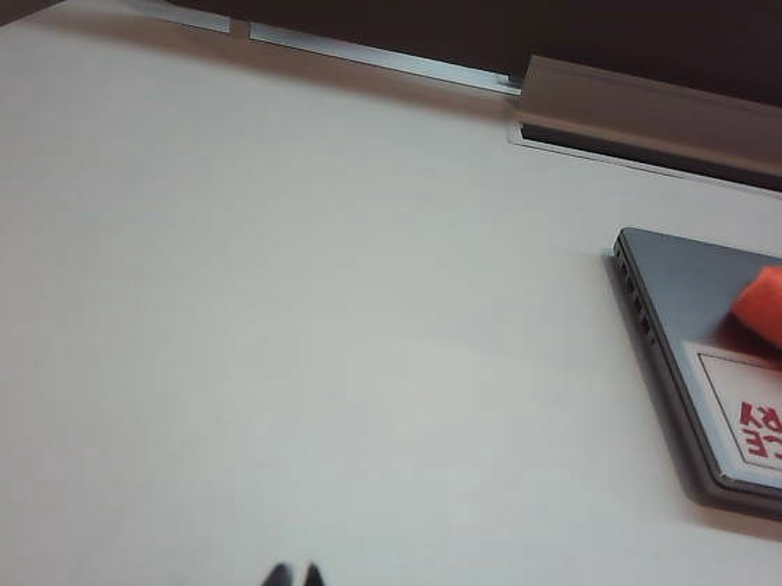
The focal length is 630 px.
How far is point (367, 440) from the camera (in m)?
0.279
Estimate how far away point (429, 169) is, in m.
0.521
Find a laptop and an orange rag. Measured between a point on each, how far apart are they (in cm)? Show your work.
Laptop: at (726, 382), depth ≈ 31.9 cm
Orange rag: at (763, 306), depth ≈ 33.4 cm
Difference in the image plane ≈ 4.8 cm
Depth difference = 33.4 − 31.9 = 1.5 cm
Distance = √(difference in the image plane² + depth difference²) = √(4.8² + 1.5²) = 5.0 cm
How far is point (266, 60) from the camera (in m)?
0.670
